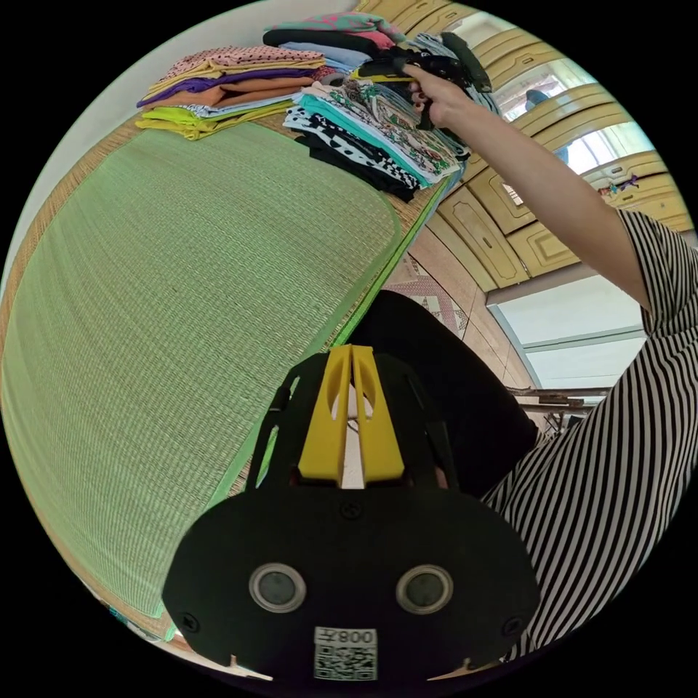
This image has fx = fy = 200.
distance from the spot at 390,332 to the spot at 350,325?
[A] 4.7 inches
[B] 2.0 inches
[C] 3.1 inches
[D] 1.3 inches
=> [B]
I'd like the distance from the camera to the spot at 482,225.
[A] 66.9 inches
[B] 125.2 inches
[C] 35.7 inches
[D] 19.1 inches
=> [C]
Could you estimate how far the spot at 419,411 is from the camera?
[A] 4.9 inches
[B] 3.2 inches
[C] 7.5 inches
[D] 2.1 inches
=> [B]
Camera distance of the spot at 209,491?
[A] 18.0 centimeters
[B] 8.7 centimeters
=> [A]
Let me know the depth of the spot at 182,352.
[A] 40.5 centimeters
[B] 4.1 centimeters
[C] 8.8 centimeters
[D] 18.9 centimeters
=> [D]
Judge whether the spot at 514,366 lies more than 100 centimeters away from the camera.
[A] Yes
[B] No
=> [A]
